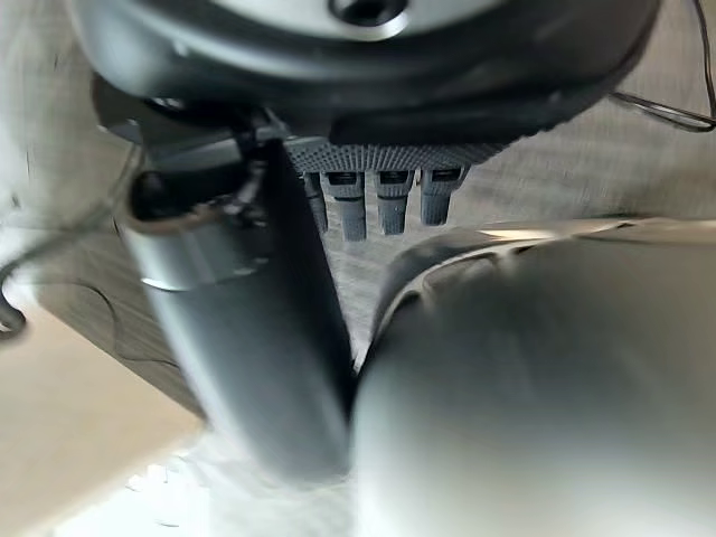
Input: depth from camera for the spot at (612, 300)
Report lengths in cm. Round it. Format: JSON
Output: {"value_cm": 9}
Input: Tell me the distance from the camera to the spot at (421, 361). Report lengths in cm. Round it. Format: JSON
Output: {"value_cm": 9}
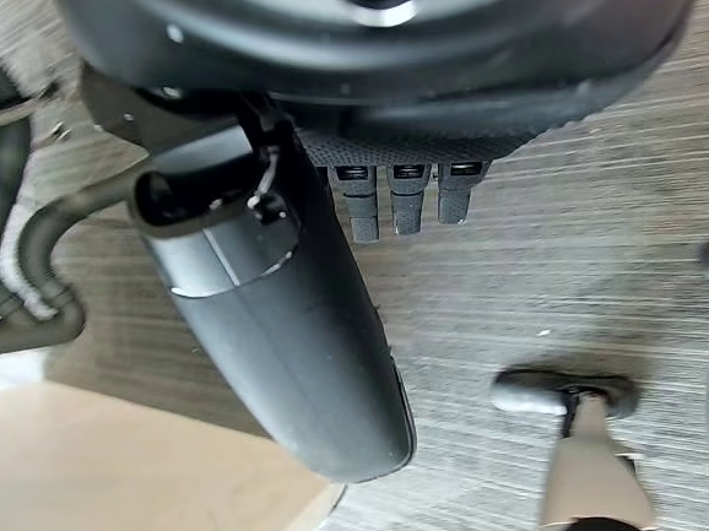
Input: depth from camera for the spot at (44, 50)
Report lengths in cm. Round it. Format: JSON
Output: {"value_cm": 111}
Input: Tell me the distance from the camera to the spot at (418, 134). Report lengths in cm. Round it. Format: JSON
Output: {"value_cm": 6}
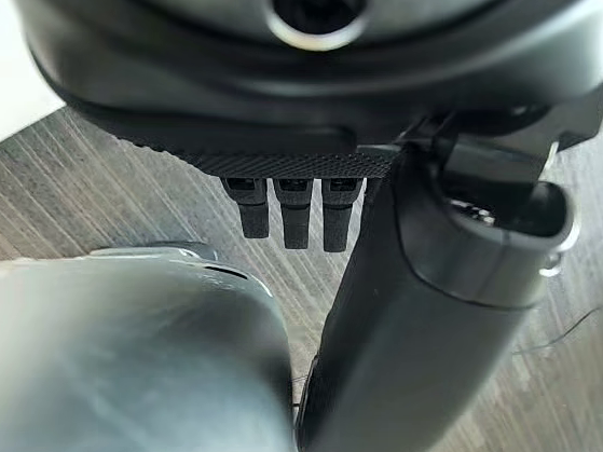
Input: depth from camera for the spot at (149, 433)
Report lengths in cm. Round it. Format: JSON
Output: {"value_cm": 7}
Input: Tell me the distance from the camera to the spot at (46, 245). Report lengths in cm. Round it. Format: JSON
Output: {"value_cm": 62}
